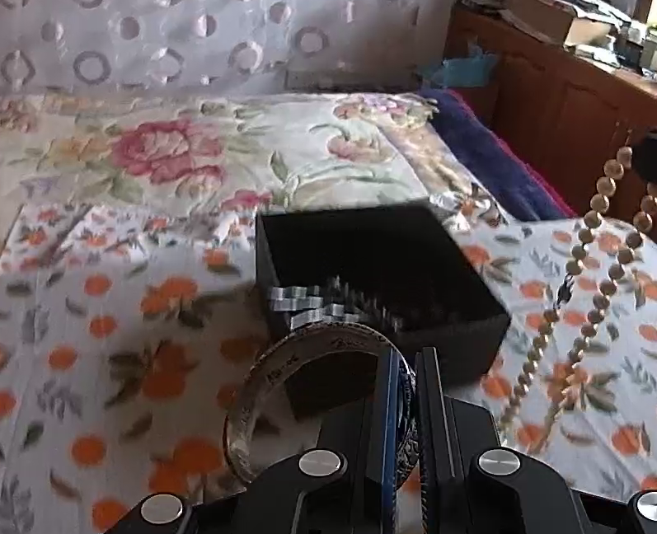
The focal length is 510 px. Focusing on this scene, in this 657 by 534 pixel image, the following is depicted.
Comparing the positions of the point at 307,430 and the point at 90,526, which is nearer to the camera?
the point at 90,526

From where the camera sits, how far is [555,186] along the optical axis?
168.8cm

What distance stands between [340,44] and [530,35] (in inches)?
32.16

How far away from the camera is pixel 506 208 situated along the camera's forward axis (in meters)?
1.06

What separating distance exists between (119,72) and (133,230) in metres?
1.35

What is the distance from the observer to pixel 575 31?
4.951 ft

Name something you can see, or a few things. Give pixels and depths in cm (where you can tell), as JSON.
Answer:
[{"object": "engraved silver bangle", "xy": [274, 378]}, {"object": "square matte-black jewelry box", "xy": [380, 266], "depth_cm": 37.6}, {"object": "cream beaded necklace", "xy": [582, 278]}]

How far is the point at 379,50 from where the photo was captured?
2121 millimetres

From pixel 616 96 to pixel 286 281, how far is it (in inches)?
58.15

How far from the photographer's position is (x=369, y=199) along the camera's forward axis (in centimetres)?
100.6

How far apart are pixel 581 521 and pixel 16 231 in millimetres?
938

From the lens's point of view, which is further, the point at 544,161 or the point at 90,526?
the point at 544,161

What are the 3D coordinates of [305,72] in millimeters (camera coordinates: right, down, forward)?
(-118, -843, 2110)

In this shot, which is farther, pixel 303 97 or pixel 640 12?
pixel 640 12

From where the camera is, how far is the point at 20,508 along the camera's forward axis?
0.686ft

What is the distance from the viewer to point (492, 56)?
1.85m

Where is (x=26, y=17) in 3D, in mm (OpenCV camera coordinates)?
(-1238, -935, 1569)

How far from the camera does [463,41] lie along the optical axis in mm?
2067
